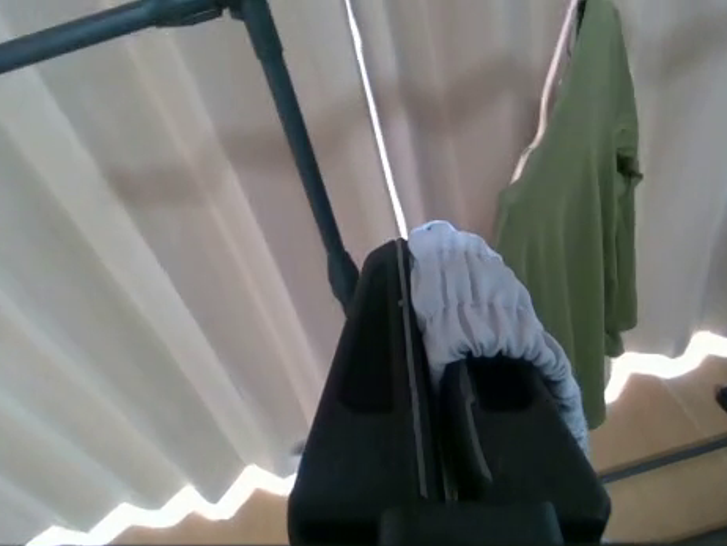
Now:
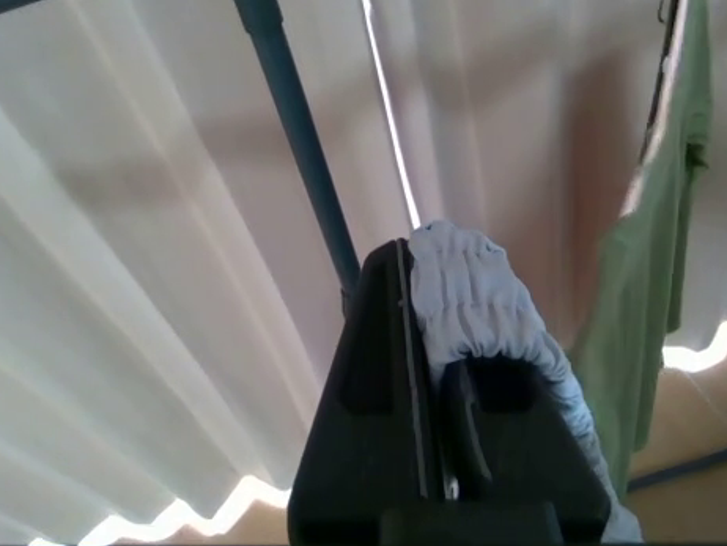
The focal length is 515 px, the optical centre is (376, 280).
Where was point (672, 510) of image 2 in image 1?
[643, 502]
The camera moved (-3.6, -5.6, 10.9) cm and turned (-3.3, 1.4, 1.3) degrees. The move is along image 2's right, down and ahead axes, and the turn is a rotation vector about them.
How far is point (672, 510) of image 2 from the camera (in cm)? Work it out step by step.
Same point in image 1: (643, 502)
Lens distortion: small
Without the rotation = (643, 502) rotated by (3.3, -1.4, -1.3) degrees = (626, 460)
Parallax in y = 460 - 510 = -50 px
Pixels from centre = 460 - 280 = 180 px
Depth = (focal length * move down - pixels from centre * move ahead) / parallax = (515 * (-5.6) - 180 * 10.9) / (-50) = (-2884 - 1962) / (-50) = -4846 / (-50) = 96.9 cm
